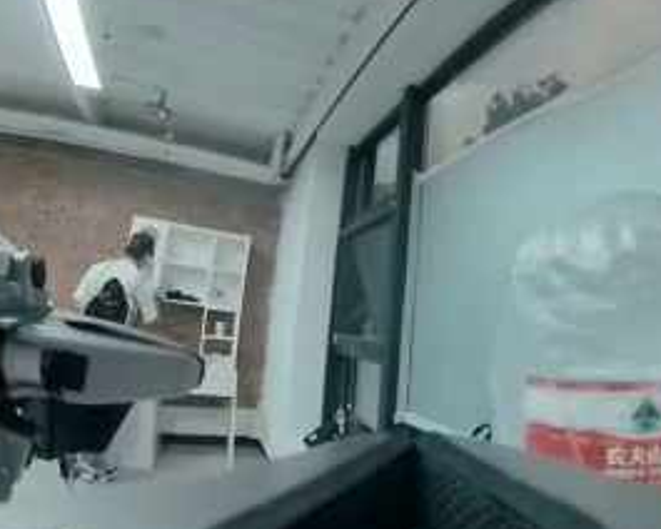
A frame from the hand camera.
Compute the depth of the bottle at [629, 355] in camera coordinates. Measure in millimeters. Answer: Looks like 236 mm.
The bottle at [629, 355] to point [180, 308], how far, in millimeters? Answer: They're about 3388 mm apart.
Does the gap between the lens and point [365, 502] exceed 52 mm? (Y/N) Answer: Y
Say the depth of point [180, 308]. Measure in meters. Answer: Estimated at 3.250 m.
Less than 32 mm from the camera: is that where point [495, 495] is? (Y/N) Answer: N
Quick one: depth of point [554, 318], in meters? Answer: Approximately 0.289 m.
